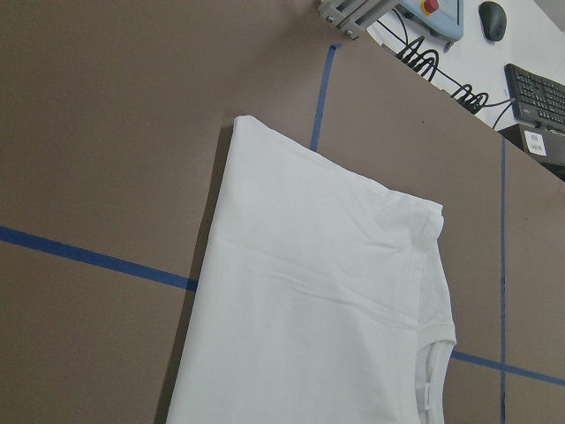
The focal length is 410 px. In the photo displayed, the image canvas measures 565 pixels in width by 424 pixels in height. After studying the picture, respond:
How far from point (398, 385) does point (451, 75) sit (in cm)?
67.6

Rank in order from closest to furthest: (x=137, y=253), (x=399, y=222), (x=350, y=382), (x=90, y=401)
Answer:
(x=90, y=401) → (x=137, y=253) → (x=350, y=382) → (x=399, y=222)

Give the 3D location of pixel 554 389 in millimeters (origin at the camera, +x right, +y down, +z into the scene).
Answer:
(454, 292, 681)

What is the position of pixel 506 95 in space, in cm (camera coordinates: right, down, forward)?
(54.6, -29.0, 100.2)

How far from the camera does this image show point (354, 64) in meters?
0.557

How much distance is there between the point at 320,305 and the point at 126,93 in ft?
0.932

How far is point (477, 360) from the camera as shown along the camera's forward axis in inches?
22.81

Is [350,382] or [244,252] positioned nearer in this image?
[244,252]

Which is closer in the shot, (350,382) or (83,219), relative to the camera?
(83,219)

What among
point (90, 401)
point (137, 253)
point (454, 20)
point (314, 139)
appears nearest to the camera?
point (90, 401)

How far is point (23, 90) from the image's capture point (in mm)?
325

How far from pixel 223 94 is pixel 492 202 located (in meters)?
0.494

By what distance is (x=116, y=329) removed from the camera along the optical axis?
0.328 meters

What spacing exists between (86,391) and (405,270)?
15.06 inches

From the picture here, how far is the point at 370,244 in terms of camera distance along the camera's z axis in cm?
50.4

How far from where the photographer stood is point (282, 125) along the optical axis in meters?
0.467

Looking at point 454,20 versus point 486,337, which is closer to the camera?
point 486,337

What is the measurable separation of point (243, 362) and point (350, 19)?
431 millimetres

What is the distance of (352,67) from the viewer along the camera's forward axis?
55.3 centimetres

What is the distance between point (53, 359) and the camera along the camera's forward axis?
0.300m

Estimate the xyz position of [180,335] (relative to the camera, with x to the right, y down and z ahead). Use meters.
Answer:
(-0.089, 0.105, 0.356)

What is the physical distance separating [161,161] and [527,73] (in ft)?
3.457

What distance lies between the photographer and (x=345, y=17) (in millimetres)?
525
